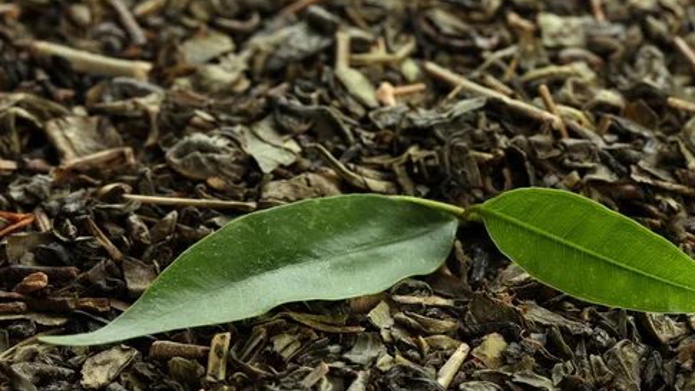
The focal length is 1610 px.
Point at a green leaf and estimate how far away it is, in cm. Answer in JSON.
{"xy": [285, 264], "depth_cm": 24.6}
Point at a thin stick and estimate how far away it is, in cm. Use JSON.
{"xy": [490, 93], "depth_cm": 28.6}
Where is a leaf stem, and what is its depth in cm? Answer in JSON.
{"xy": [442, 208], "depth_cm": 25.9}
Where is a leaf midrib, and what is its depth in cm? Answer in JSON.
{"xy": [595, 254], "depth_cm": 24.5}
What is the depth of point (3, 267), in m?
0.252
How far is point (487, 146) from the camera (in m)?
0.273
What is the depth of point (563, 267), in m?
0.246
